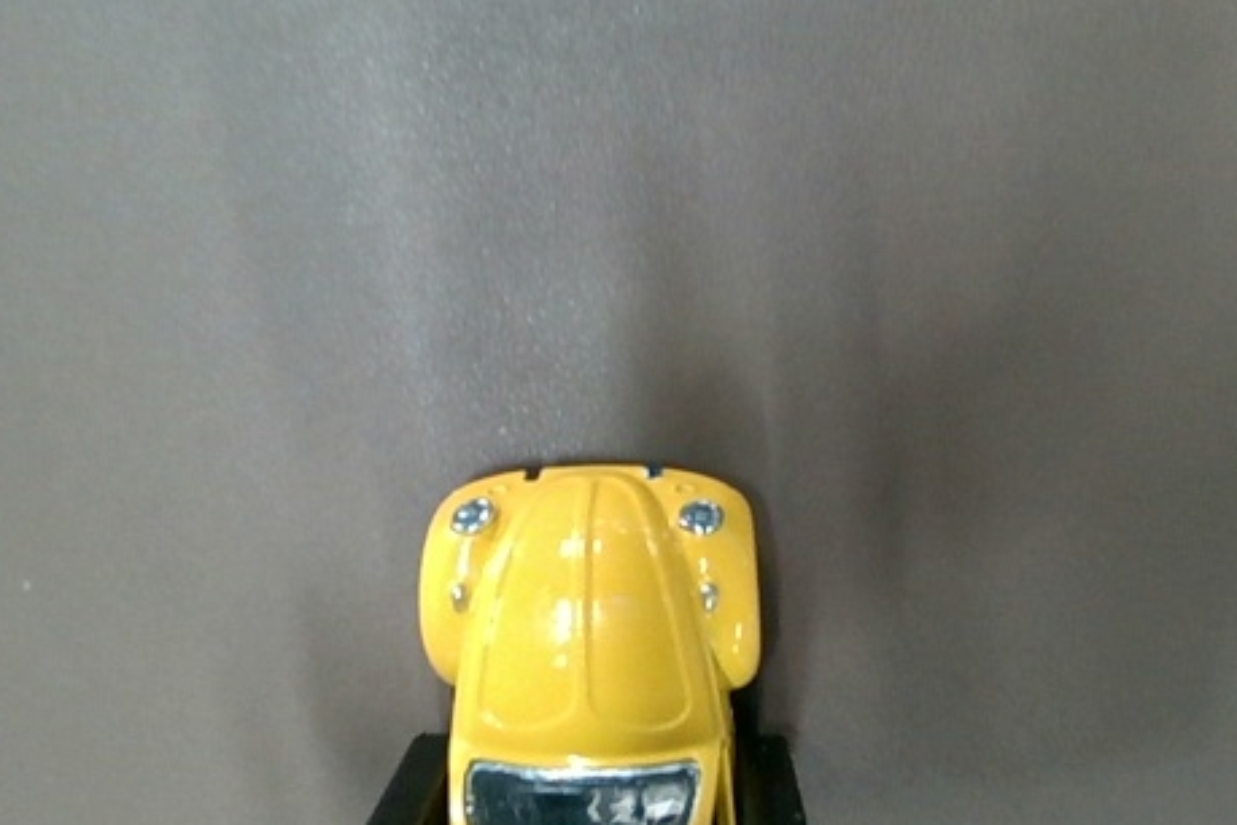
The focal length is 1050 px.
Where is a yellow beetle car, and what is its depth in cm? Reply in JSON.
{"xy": [591, 626], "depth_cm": 12.7}
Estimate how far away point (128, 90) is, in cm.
14.3
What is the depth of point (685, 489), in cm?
14.0
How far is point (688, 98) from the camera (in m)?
0.14
